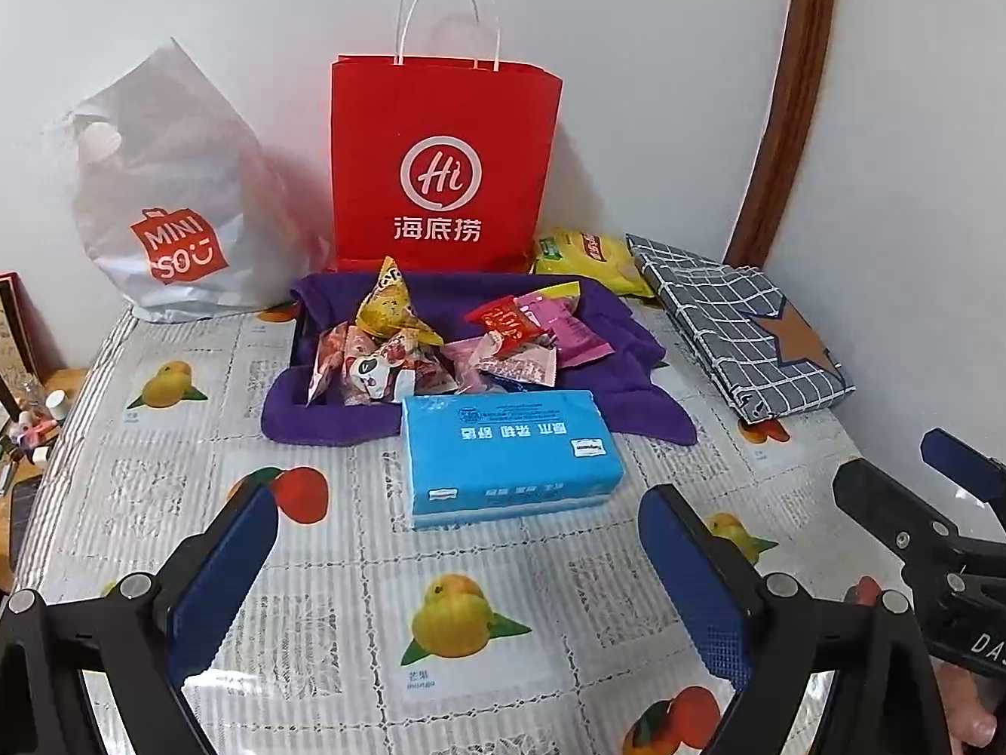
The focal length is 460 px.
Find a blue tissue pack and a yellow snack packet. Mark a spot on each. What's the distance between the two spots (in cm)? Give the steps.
Blue tissue pack: pixel (485, 455), depth ≈ 31.1 cm
Yellow snack packet: pixel (384, 313), depth ≈ 36.2 cm
Gap in the image plane ≈ 12.7 cm
Depth gap = 36.2 - 31.1 = 5.1 cm
Distance = √(gap in the image plane² + depth gap²) = √(12.7² + 5.1²) = 13.7 cm
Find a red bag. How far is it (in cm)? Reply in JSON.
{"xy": [438, 146], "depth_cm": 43.5}
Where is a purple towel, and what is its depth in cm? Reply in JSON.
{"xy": [631, 405], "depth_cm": 40.2}
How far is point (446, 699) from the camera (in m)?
0.227
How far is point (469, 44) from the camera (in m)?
0.471
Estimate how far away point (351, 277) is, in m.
0.507
